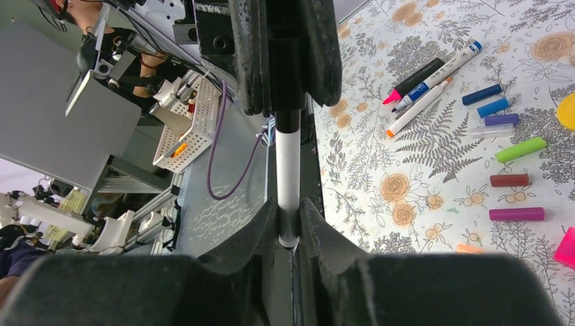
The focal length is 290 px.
distance from camera to the spot at pixel (36, 26), in m? A rough figure will do. Format: JSON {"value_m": 2.1}
Looking at this photo, would you say the spot at pixel (390, 165) is nearer to the camera than the spot at pixel (510, 174)? Format: JSON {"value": false}
Is the spot at pixel (104, 208) more in the foreground than the spot at pixel (110, 120)? Format: JSON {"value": false}
Estimate how far the spot at pixel (435, 66) lies from the spot at pixel (36, 26) in the physical scene. Give it in m. A rough figure will do. Format: JSON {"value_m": 2.8}
Say whether the spot at pixel (435, 66) is located less than 0.28 meters from the camera that shot this. Format: JSON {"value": false}
Is the spot at pixel (8, 186) out past 1 meter from the camera? Format: JSON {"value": true}
